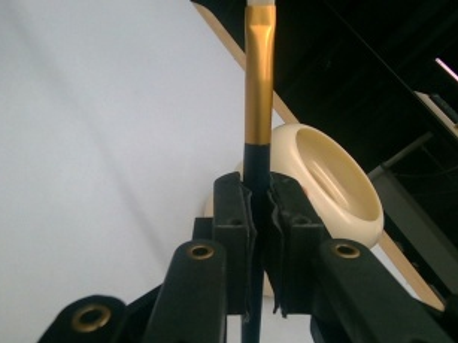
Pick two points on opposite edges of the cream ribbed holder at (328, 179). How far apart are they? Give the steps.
True size: about 9.7 cm
Edges: (277, 127), (380, 237)
Size in the image = sqrt((380 - 277)^2 + (237 - 127)^2) = 151 px
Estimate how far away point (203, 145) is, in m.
0.323
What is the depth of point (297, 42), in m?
1.496
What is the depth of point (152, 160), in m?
0.267
